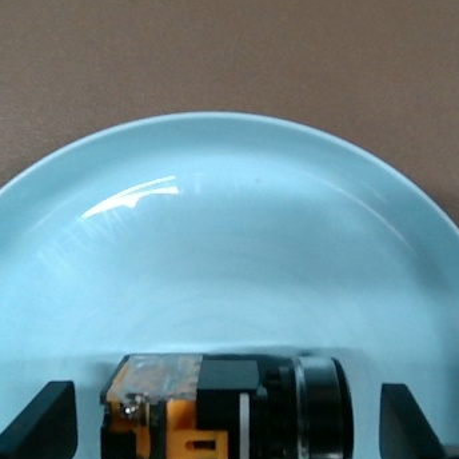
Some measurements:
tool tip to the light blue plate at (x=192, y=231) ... 5.9 centimeters
